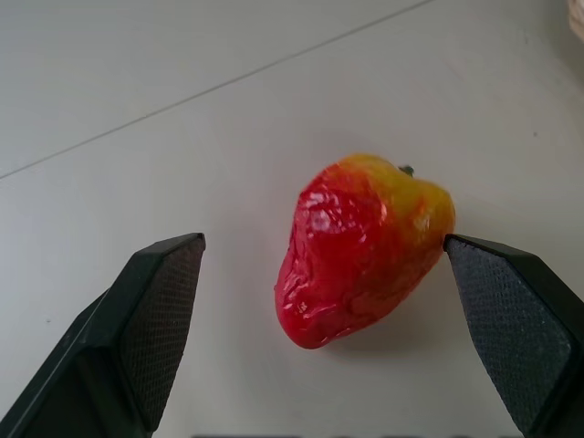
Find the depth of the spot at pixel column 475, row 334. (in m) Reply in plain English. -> In camera coordinates, the spot at pixel column 475, row 334 has a depth of 0.087 metres.
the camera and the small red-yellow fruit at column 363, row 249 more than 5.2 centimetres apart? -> Yes
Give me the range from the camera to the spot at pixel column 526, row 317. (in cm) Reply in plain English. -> The camera sees the spot at pixel column 526, row 317 at a depth of 6.7 centimetres.
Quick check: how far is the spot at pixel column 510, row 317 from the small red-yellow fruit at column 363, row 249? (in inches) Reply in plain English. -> The spot at pixel column 510, row 317 and the small red-yellow fruit at column 363, row 249 are 1.5 inches apart.
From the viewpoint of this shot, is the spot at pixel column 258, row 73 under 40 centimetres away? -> Yes
